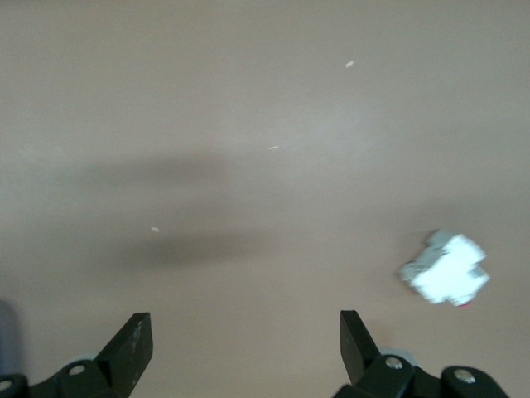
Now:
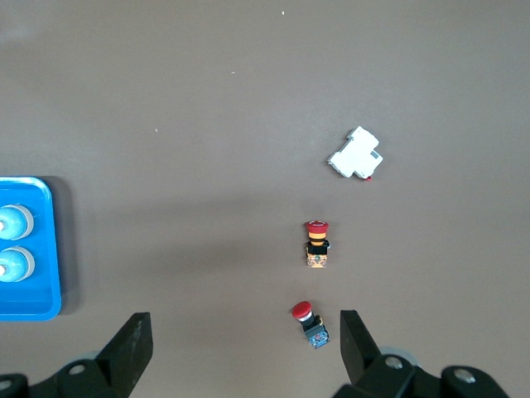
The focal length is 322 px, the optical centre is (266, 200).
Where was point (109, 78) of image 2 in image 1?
[80, 150]
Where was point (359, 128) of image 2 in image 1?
[460, 237]
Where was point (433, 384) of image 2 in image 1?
on the gripper
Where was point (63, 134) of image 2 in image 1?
[4, 234]
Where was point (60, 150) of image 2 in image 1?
[0, 257]
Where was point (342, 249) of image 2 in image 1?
hidden
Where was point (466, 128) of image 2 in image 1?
out of view
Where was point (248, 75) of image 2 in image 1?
[296, 152]
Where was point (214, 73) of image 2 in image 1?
[244, 148]
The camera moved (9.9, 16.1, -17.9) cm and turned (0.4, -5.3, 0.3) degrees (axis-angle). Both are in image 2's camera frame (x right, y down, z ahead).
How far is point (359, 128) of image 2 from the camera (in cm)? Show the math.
In image 1: (460, 237)
Lens distortion: small
Without the rotation = (460, 237) rotated by (-0.4, 5.3, -0.3) degrees = (504, 241)
Shift in x = 504 - 359 = 145 px
Pixels from centre = 504 - 266 = 238 px
Depth = (focal length * move right - pixels from centre * move ahead) / shift = (322 * 9.9 - 238 * (-17.9)) / 145 = (3187.8 - (-4260.2)) / 145 = 7448 / 145 = 51.4 cm
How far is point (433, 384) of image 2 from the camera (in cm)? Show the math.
In image 1: it moves with the camera, so can't triangulate
Depth: about 10.0 cm
